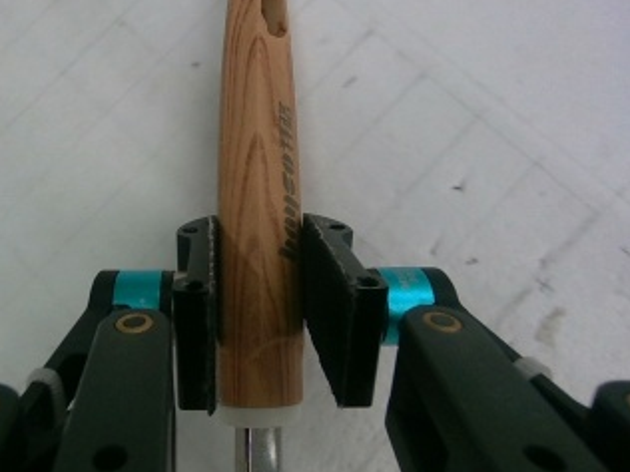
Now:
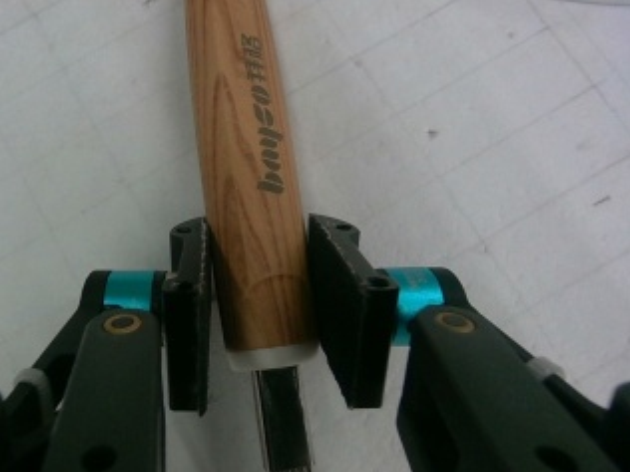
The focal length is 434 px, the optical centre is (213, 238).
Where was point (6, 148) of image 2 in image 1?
out of view
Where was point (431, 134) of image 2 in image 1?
[196, 66]
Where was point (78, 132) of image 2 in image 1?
out of view
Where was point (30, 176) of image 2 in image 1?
out of view
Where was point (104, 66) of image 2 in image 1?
out of view
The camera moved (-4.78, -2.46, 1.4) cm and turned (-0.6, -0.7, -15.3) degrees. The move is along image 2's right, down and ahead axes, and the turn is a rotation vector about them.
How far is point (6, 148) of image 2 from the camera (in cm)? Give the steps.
In image 1: out of view, so can't triangulate
Depth ~ 12.2 cm
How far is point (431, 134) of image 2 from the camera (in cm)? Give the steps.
In image 1: (196, 66)
Lens distortion: small
With the camera's turn undone = (196, 66) rotated by (0.6, 0.7, 15.3) degrees = (248, 63)
Parallax in x = 248 - 431 = -183 px
Pixels from centre = 248 - 213 = 35 px
Depth = (focal length * move right - pixels from centre * move ahead) / parallax = (434 * (-4.78) - 35 * 1.4) / (-183) = (-2074.52 - 49) / (-183) = -2123.52 / (-183) = 11.6 cm
